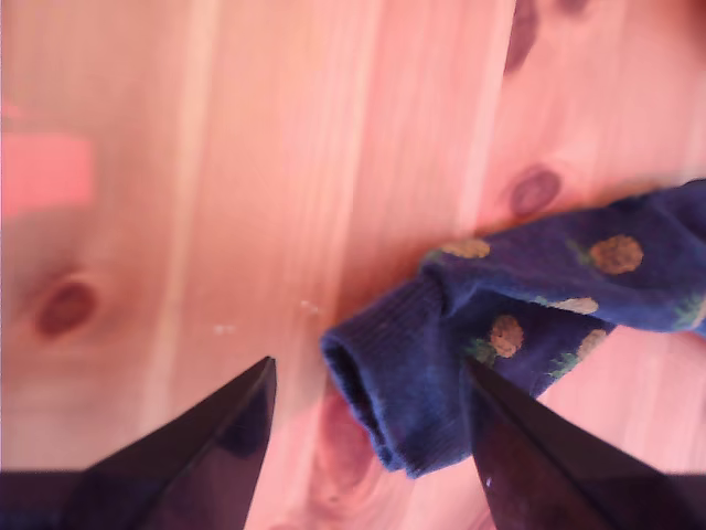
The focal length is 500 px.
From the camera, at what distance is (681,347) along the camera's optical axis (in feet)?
0.776

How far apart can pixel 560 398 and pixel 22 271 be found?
0.198 metres

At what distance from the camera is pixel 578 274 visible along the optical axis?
0.570 ft

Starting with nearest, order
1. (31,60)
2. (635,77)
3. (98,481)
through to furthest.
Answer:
(98,481) → (31,60) → (635,77)

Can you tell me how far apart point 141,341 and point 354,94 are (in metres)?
0.099

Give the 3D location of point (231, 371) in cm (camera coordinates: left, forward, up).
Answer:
(4.0, 15.6, -3.2)

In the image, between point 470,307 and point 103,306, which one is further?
point 470,307

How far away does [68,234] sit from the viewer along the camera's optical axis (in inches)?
5.29

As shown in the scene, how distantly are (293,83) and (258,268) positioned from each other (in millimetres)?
57

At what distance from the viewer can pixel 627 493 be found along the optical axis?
0.064 meters

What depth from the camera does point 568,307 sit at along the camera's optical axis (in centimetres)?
16.7

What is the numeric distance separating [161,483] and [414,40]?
0.484 ft

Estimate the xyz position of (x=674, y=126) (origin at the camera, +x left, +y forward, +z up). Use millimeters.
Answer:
(-135, 215, 61)

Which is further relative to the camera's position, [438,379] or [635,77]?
[635,77]

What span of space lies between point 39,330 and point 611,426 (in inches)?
8.87

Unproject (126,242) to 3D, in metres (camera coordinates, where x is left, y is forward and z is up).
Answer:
(0.065, 0.140, 0.007)

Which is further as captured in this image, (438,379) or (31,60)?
(438,379)

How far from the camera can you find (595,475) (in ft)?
0.251

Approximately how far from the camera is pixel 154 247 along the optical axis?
143 mm

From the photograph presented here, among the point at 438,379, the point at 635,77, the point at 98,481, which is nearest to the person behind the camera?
the point at 98,481

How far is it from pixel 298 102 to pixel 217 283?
0.060m

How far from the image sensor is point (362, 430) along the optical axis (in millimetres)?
177

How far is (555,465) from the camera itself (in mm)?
82
